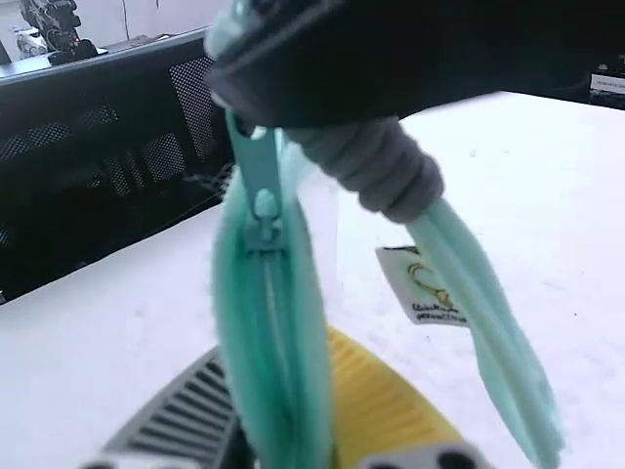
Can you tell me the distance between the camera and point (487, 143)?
0.546m

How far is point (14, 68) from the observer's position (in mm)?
1133

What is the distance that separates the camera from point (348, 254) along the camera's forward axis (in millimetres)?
414

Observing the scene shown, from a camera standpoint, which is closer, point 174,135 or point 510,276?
point 510,276

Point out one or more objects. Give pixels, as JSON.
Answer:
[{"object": "small white label", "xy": [425, 283]}]

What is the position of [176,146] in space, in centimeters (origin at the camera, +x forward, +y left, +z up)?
(61.5, 19.0, 12.7)

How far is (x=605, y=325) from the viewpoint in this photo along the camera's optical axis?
0.302 meters

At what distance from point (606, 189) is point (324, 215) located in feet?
0.910

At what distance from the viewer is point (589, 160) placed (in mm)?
477

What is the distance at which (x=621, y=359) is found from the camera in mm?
280

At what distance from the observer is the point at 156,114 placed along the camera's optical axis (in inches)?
22.22

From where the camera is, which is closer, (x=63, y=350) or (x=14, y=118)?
(x=63, y=350)

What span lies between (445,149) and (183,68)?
340 millimetres

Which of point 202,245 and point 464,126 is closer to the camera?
point 202,245

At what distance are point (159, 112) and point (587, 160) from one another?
1.659 feet

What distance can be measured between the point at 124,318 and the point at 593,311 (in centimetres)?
37.6

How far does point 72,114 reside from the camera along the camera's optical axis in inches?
19.33

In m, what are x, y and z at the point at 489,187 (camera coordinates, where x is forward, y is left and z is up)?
(0.467, -0.187, 0.053)
